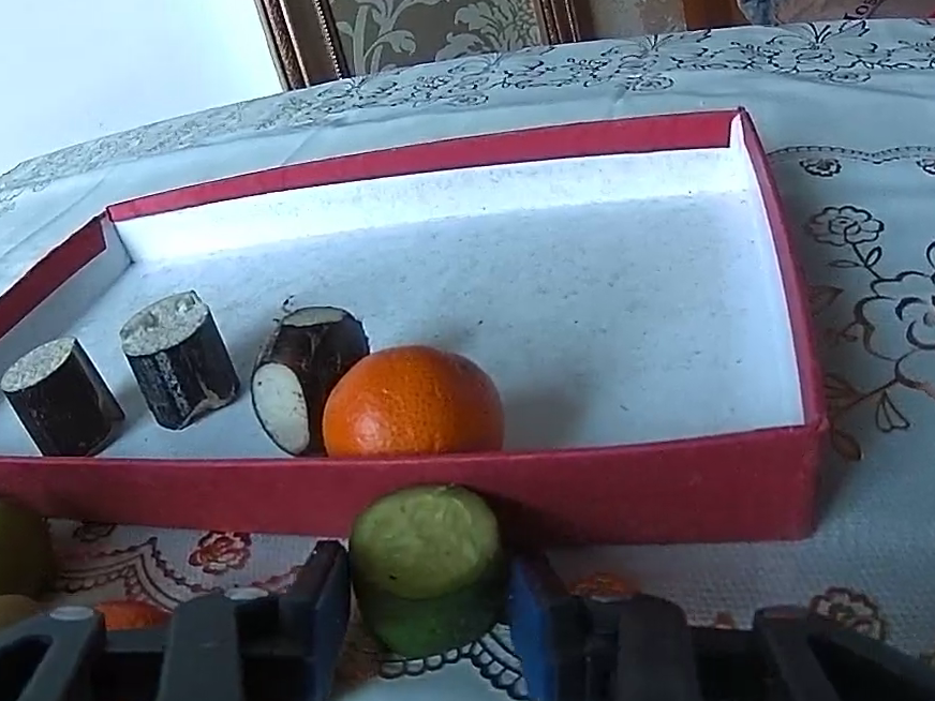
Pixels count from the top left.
<question>If someone looks at this photo as it is, which side, right or left, should they search for the dark root chunk?</question>
<answer>left</answer>
<question>Would the horizontal pixel coordinate of the centre be larger than that of the dark root chunk?</question>
<answer>yes</answer>
